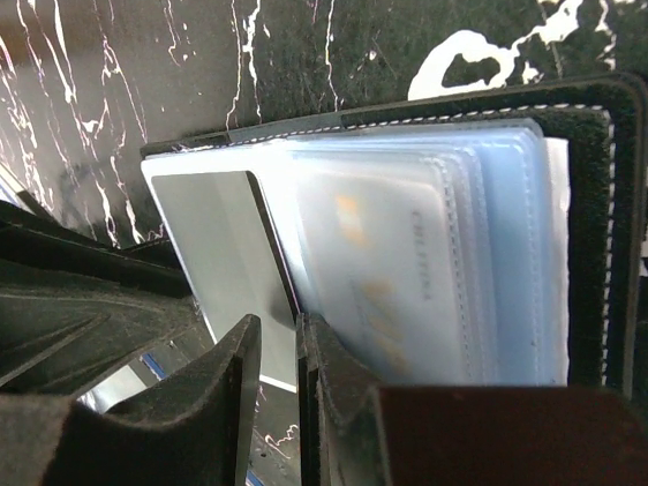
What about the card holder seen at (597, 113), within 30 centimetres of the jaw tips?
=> yes
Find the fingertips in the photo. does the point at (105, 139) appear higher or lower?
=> higher
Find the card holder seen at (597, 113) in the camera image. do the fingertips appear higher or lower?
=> lower
